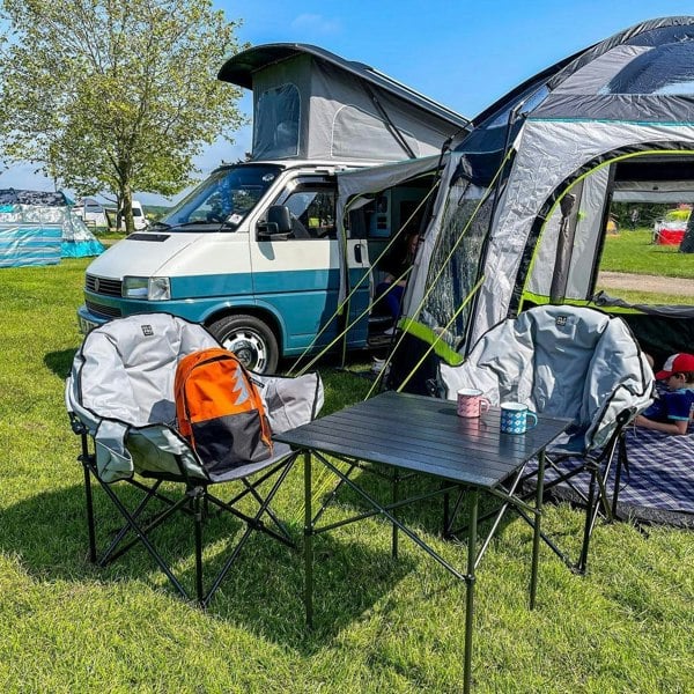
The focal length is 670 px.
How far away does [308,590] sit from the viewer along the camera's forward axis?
2.87m

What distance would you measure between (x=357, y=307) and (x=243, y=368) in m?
3.46

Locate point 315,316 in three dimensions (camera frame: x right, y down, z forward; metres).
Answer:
(-0.31, -0.30, 6.53)

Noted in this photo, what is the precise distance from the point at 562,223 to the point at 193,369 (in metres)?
4.73

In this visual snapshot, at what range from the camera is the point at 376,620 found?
114 inches

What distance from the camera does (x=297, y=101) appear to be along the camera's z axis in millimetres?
7086

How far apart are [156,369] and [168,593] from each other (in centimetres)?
120

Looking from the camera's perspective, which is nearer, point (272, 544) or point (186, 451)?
point (186, 451)

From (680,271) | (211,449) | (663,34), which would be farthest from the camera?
(680,271)

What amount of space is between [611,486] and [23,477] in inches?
145

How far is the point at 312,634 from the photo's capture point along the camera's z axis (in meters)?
2.82

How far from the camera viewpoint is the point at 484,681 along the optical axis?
8.30 ft

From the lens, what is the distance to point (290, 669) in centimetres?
262

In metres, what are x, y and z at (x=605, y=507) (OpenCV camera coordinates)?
(1.34, 0.83, 3.51)

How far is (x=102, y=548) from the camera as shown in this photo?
347 centimetres

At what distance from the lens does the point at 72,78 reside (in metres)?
21.6

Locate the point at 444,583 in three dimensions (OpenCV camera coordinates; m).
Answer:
(0.46, 1.11, 3.15)

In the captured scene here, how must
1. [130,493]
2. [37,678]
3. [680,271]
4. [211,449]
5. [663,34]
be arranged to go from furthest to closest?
1. [680,271]
2. [663,34]
3. [130,493]
4. [211,449]
5. [37,678]

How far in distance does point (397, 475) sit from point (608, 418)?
3.50 feet

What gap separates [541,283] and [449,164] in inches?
91.1

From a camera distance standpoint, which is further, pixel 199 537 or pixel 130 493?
pixel 130 493

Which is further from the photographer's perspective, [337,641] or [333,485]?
[333,485]

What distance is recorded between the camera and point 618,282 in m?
10.2
